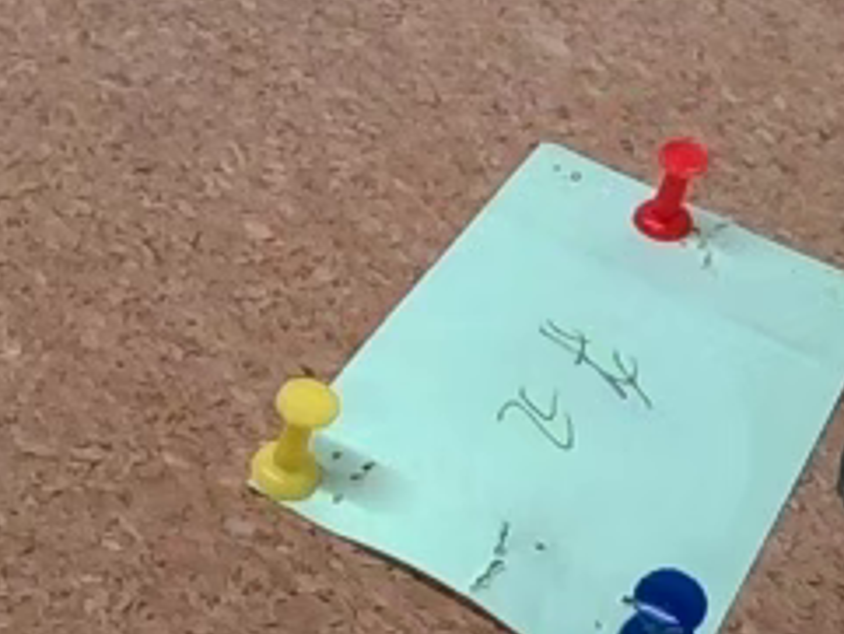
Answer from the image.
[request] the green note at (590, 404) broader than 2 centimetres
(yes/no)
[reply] Yes.
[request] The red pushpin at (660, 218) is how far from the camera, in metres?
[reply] 0.182 metres.
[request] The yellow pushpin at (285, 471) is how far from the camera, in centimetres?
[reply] 14.9 centimetres.
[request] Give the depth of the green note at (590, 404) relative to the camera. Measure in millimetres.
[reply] 161 millimetres.
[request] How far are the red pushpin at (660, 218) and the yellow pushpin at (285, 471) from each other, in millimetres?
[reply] 68 millimetres.
